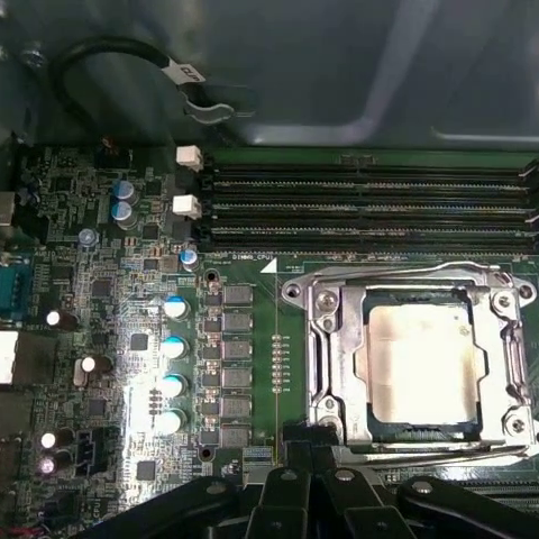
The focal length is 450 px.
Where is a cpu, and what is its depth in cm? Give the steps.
Location: (423, 364)
Edge pixels: (419, 303), (419, 425)
Span in pixels = 425 - 303 = 122 px
Actual span ~ 4.5 cm
Distance = focal length * actual span / span in pixels = 450 * 4.5 / 122 = 16.6 cm
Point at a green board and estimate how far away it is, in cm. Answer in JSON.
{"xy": [126, 336], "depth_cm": 17.2}
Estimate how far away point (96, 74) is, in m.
0.146
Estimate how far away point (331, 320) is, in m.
0.171
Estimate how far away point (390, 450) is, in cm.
16.2
